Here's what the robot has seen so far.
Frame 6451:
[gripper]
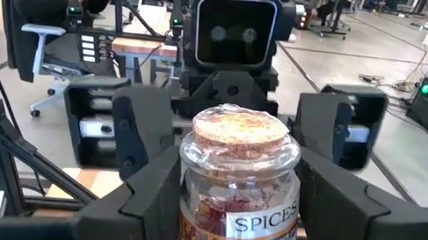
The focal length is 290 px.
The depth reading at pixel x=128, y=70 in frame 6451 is 177 centimetres.
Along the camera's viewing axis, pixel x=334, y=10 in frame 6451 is 586 centimetres out.
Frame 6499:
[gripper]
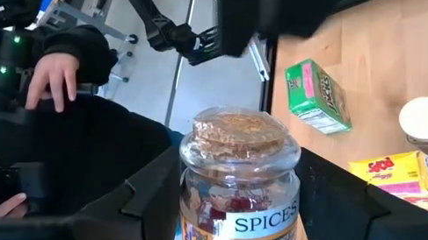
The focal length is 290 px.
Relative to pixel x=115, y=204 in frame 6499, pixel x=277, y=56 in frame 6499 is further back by 55 centimetres.
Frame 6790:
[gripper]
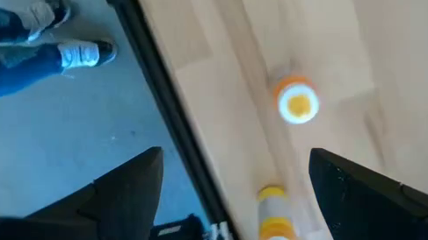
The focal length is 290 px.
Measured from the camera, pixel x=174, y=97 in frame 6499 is 254 centimetres away.
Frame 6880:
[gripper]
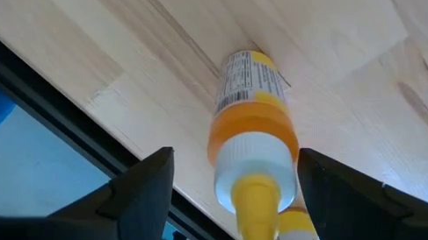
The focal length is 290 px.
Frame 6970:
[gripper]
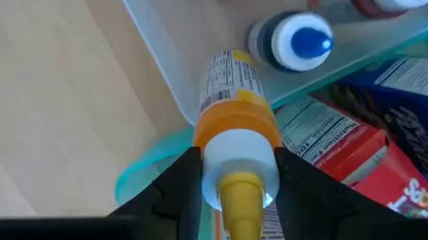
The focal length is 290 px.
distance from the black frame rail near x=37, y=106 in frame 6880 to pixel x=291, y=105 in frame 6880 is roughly 17 centimetres
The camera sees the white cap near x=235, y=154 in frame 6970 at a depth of 9 centimetres.
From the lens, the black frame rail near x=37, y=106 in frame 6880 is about 20 centimetres away.
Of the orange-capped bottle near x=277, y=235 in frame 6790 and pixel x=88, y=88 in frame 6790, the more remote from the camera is pixel x=88, y=88 in frame 6790.
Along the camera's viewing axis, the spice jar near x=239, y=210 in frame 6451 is 8 centimetres out.
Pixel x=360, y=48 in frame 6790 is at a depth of 27 centimetres.
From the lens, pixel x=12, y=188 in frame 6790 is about 146 centimetres away.
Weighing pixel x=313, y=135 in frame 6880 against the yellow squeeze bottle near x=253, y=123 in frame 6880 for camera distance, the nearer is the yellow squeeze bottle near x=253, y=123 in frame 6880.
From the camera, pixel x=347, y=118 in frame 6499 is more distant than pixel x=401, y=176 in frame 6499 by 17 centimetres.
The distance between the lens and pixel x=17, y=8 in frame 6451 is 179 centimetres.
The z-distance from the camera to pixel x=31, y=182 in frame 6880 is 142 centimetres.
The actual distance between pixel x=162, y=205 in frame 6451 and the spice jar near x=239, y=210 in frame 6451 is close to 2 centimetres.
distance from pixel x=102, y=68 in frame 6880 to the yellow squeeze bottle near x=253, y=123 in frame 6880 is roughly 12 centimetres
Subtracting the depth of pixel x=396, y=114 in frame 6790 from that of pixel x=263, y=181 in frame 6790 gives 5 centimetres.
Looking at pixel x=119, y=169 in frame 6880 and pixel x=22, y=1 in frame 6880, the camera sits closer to pixel x=22, y=1 in frame 6880.
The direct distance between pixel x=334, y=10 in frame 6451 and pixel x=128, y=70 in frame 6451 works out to 547 centimetres.
